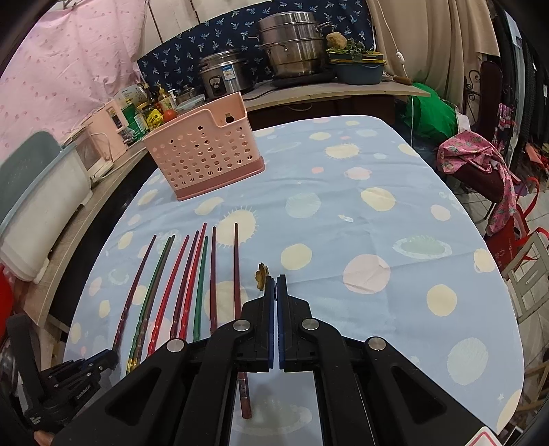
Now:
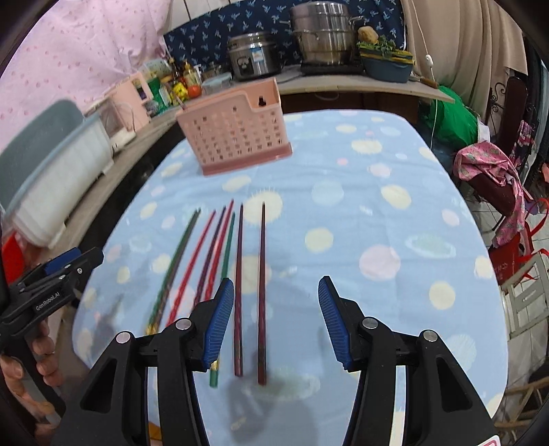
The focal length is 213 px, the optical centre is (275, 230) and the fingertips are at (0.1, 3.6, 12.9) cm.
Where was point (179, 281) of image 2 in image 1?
[155, 313]
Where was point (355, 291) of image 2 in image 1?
[340, 309]
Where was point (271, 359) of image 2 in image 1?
[254, 392]
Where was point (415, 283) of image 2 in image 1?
[408, 292]
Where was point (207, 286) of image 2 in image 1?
[183, 316]
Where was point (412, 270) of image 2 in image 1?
[404, 277]
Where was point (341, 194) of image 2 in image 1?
[318, 203]
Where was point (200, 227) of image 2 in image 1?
[174, 255]
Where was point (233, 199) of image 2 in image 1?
[205, 222]
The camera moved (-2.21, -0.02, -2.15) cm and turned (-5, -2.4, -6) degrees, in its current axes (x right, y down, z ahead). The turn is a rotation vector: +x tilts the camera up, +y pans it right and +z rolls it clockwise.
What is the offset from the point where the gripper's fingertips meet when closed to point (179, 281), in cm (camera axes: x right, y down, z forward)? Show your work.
Same point in image 1: (155, 313)
Lens distortion: too large to triangulate
Estimated depth ≈ 26.4 cm
Right of the camera ≈ -13.2 cm
Down from the camera ≈ 6.9 cm
Offset = (right, down, depth) − fingertips = (-13.2, 6.9, 26.4) − (0.1, 3.6, 12.9) = (-13.3, 3.3, 13.5) cm
Between the fingers? no
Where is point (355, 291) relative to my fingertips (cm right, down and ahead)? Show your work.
Same point in image 1: (340, 309)
Lens distortion: too large to triangulate
Estimated depth ≈ 20.7 cm
Right of the camera ≈ 8.3 cm
Down from the camera ≈ 6.4 cm
Offset = (right, down, depth) − fingertips = (8.3, 6.4, 20.7) − (0.1, 3.6, 12.9) = (8.2, 2.8, 7.8) cm
Between the fingers? no
